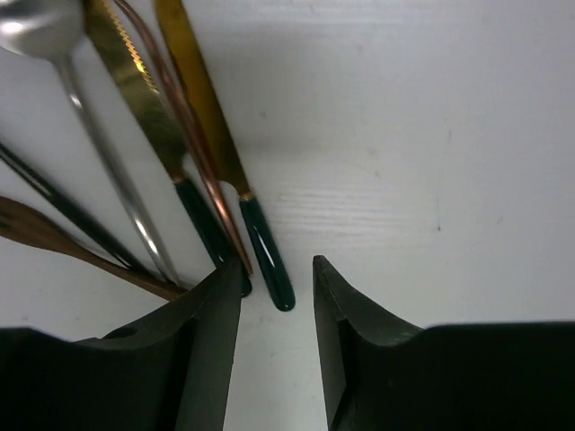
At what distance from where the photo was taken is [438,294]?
23.9 cm

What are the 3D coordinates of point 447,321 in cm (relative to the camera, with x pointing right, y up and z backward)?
(11.3, -7.3, -25.1)

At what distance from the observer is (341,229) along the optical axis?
210 millimetres

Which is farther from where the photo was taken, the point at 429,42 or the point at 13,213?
the point at 13,213

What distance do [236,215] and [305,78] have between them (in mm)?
82

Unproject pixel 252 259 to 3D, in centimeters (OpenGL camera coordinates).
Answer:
(-2.2, -2.5, -21.6)

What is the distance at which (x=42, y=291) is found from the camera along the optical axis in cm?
22.1

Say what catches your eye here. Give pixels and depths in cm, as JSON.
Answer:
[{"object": "serrated gold knife", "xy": [135, 81], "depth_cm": 16.4}, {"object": "copper fork", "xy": [54, 238], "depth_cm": 19.8}, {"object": "copper handle", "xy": [193, 153], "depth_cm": 18.1}, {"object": "silver spoon", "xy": [99, 153], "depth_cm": 17.9}]

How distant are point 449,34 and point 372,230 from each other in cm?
10.7

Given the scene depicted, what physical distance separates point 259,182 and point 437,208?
0.105 meters

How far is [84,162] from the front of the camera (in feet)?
0.600

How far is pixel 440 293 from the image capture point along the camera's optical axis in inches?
9.37

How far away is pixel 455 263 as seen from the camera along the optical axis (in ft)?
0.745

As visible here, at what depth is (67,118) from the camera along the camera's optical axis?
0.566ft

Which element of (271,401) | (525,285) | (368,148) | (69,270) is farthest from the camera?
(271,401)

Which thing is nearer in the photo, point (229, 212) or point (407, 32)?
point (407, 32)

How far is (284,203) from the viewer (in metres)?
0.200

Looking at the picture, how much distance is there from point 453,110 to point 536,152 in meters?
0.058
